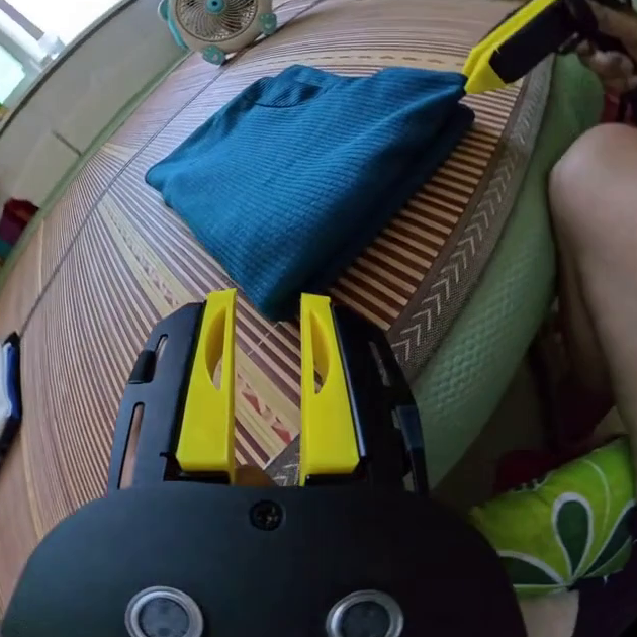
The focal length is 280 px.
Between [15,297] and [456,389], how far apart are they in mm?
1571

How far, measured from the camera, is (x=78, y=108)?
1.086 meters

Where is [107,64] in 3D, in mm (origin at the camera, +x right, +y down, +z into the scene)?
(-1330, -1727, 1036)

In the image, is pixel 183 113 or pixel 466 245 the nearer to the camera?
pixel 466 245

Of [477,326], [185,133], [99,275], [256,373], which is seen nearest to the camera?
[477,326]

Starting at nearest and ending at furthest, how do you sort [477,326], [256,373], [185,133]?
[477,326], [256,373], [185,133]

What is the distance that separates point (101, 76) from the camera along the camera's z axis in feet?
3.480

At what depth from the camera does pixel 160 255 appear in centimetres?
39.5

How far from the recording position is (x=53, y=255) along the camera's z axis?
27.51 inches

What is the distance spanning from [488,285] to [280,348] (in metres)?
0.212

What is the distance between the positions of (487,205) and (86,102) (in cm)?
231.1

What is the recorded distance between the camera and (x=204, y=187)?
32.5 centimetres

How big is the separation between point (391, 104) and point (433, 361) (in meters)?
0.277

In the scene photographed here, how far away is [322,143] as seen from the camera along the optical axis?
295 millimetres

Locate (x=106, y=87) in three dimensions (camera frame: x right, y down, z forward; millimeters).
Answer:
(-1363, -1580, 1133)

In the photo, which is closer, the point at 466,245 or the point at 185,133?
the point at 466,245

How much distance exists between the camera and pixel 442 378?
0.241 metres

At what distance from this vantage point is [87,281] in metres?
0.466

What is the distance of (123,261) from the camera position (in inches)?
16.94

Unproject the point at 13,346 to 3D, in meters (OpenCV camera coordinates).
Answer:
(-0.974, 0.120, 0.563)

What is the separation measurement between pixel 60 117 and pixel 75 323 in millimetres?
1885

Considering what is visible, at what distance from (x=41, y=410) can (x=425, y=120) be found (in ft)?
2.723
